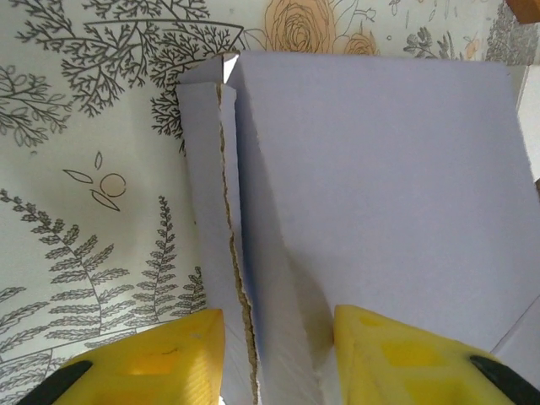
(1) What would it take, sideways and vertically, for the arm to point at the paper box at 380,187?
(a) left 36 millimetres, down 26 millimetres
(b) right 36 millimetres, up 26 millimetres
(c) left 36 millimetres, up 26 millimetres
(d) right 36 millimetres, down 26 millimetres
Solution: b
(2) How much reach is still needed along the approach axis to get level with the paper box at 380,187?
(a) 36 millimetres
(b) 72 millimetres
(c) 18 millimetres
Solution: a
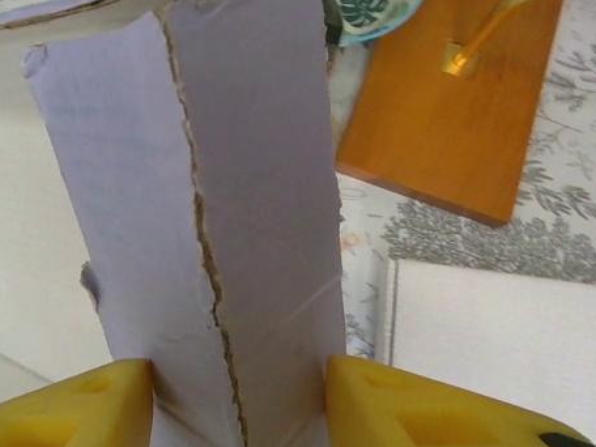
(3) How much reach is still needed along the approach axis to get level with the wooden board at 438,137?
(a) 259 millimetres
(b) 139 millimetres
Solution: a
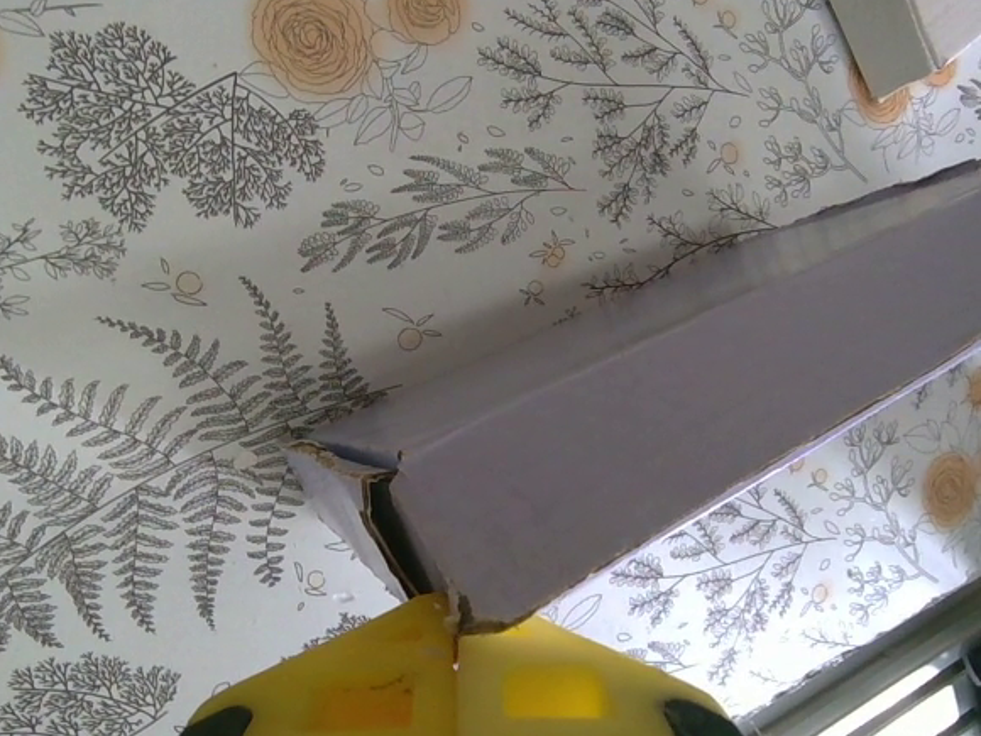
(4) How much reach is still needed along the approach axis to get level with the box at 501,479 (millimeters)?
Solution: 8 millimetres
